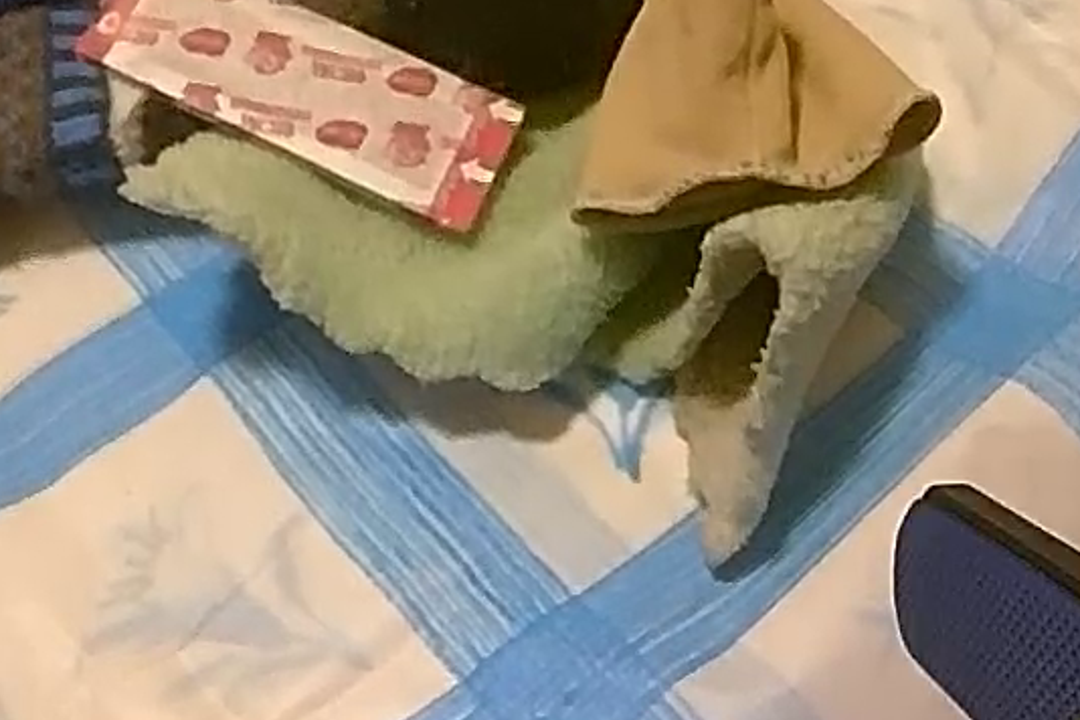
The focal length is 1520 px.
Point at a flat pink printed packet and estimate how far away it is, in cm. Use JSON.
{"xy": [302, 98], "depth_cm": 30.6}
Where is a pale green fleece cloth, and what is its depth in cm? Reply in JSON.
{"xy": [429, 274], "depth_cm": 29.6}
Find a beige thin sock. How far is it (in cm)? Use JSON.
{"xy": [733, 87], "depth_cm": 26.3}
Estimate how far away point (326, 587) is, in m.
0.272
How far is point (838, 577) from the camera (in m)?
0.250
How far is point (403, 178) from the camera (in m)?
0.301
